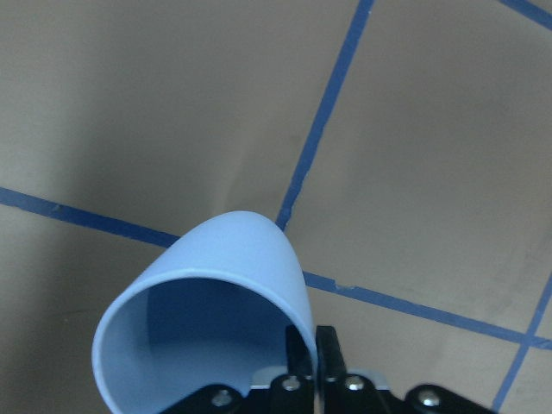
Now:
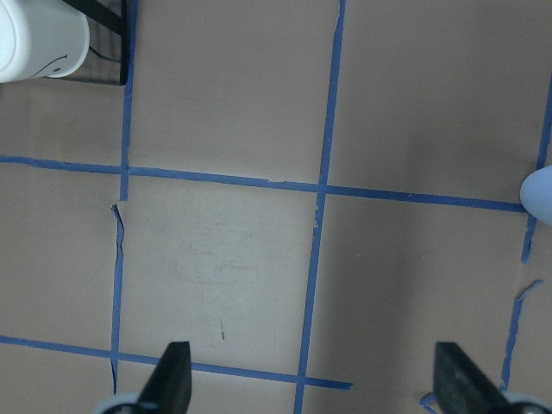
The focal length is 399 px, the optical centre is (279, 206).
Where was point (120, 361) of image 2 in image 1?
out of view
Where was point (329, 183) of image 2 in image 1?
out of view
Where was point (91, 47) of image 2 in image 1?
out of view
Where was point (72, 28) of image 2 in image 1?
out of view
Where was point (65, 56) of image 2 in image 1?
out of view
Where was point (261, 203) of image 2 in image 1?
out of view
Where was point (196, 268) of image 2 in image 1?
out of view
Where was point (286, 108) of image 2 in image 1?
out of view
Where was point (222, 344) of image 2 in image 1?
out of view
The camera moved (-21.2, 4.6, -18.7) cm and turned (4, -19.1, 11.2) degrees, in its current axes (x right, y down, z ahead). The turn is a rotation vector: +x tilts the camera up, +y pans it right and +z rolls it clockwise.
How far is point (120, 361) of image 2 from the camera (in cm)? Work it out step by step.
Same point in image 1: out of view, so can't triangulate
Depth by eye ≈ 51.5 cm
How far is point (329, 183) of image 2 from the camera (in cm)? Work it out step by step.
Same point in image 1: out of view, so can't triangulate
Depth by eye ≈ 46.8 cm
